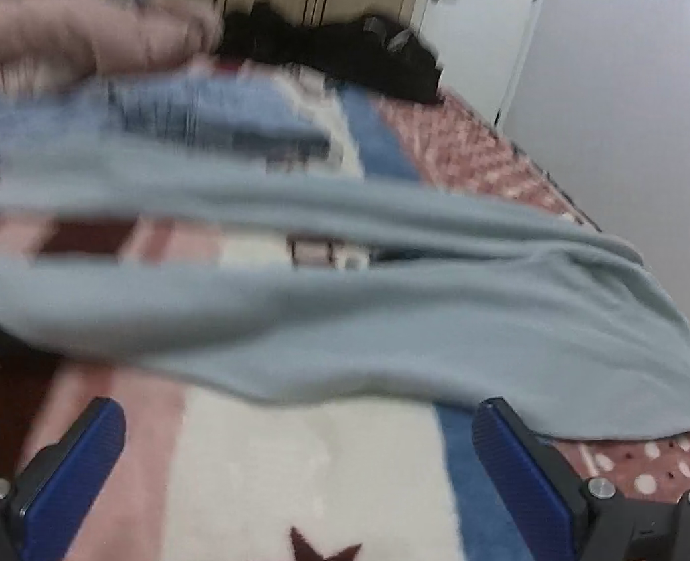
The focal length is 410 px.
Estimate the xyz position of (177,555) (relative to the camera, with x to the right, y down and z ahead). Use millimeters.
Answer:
(-68, 119, 136)

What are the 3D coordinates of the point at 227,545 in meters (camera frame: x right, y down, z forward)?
(-0.048, 0.116, 0.147)

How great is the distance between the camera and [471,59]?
2.455 meters

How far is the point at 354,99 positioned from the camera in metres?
0.808

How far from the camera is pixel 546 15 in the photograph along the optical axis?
2.148 metres

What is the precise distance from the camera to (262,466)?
0.183 metres

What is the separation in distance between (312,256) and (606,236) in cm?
41.2

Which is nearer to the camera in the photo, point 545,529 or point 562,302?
point 545,529

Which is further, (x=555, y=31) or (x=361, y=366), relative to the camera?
(x=555, y=31)

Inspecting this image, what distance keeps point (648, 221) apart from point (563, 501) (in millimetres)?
2041

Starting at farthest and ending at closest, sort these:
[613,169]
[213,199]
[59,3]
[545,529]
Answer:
[613,169] > [59,3] > [213,199] > [545,529]

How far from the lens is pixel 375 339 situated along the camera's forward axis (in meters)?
0.275

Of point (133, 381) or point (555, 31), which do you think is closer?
point (133, 381)

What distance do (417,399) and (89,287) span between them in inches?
8.21

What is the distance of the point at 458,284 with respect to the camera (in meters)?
0.330

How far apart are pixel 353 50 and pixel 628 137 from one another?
164.9 centimetres

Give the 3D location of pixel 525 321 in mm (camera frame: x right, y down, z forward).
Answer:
(154, 34, 324)

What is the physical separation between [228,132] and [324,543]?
41.1 cm

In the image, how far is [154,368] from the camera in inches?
8.21

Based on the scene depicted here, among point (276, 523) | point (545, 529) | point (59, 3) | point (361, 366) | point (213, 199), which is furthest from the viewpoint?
point (59, 3)

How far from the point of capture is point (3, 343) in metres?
0.181

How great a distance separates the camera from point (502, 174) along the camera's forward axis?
24.92 inches

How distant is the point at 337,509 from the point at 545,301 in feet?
0.864
